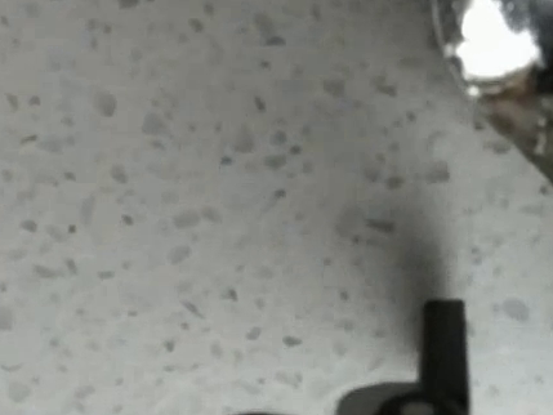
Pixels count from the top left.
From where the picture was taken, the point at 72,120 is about 17.0 cm away.
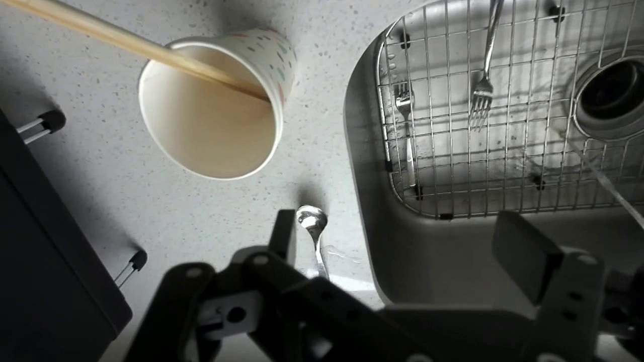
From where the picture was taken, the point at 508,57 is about 49.6 cm away.
